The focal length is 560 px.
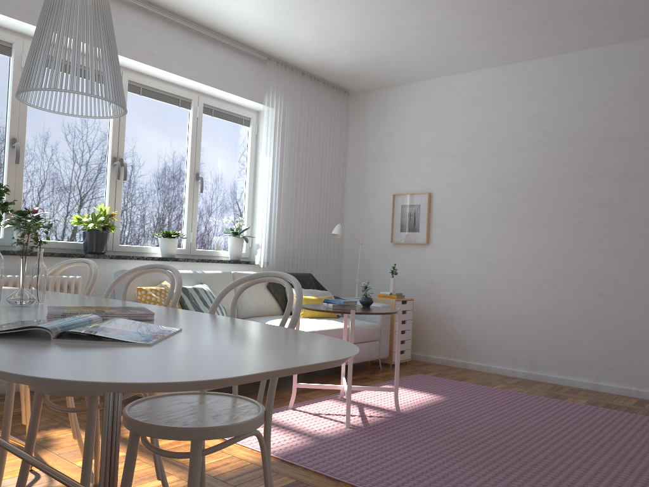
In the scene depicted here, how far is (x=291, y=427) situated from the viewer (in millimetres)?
3193

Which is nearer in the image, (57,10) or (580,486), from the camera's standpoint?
(57,10)

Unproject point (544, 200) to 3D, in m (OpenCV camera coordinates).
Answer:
(1.97, -0.47, 5.03)

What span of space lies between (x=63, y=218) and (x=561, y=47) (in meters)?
4.32

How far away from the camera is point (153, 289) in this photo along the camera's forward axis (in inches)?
150

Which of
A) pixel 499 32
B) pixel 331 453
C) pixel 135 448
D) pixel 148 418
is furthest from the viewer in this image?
pixel 499 32

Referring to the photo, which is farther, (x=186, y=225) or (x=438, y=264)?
(x=438, y=264)

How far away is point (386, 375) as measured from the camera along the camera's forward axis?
4891 mm

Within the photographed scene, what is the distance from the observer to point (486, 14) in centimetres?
430

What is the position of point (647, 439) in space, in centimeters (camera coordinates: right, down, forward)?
(190, 109, 331)

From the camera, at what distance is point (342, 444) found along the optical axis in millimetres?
2950

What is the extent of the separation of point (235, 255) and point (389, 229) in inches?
68.6

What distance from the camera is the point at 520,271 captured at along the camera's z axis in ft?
16.9

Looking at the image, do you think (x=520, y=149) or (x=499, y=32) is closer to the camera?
(x=499, y=32)

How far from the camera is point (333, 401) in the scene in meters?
3.85

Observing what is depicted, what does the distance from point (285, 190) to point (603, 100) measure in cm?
296

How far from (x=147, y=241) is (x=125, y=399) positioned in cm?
154

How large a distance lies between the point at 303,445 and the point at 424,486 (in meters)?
0.71

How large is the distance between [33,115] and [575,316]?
4.58 meters

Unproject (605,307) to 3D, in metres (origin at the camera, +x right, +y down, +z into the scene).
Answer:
(2.34, 0.45, 4.68)

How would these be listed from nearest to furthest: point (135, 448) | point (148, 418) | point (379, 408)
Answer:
point (148, 418), point (135, 448), point (379, 408)

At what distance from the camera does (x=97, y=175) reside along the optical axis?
174 inches

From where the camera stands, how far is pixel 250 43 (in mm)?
5095
